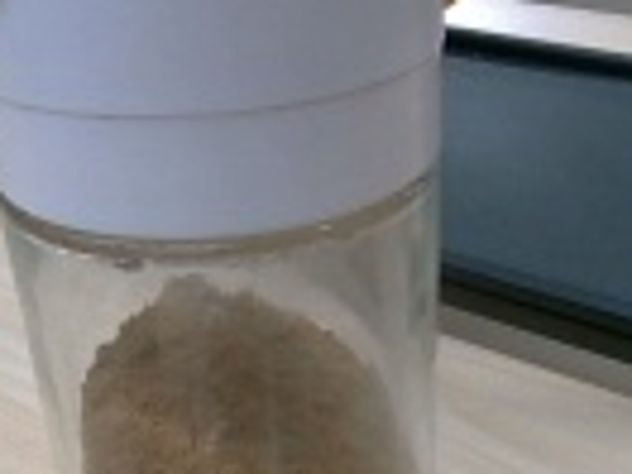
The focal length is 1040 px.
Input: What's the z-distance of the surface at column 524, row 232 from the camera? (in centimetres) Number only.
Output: 29.4
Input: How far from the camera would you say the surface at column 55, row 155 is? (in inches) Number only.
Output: 5.0
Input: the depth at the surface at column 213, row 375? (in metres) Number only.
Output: 0.137
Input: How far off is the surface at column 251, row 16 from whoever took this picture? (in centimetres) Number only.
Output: 11.7
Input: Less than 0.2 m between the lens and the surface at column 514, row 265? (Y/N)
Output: N.
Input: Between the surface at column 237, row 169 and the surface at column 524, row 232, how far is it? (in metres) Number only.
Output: 0.183
